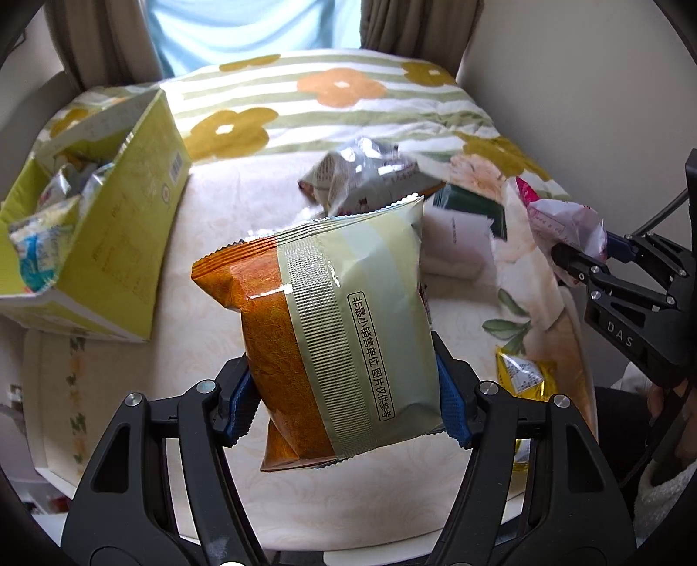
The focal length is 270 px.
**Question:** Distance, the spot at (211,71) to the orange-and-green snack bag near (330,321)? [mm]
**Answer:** about 1197 millimeters

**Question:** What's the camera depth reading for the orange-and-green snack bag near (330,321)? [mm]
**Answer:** about 77 millimeters

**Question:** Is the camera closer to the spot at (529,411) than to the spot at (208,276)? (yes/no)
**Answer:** yes

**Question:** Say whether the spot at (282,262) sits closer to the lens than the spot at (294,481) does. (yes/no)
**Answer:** yes

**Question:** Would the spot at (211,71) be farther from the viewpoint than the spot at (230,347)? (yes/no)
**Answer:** yes

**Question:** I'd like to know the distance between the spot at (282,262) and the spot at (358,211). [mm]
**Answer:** about 138 millimeters

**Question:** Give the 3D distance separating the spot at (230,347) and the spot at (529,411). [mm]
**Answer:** about 218 millimeters

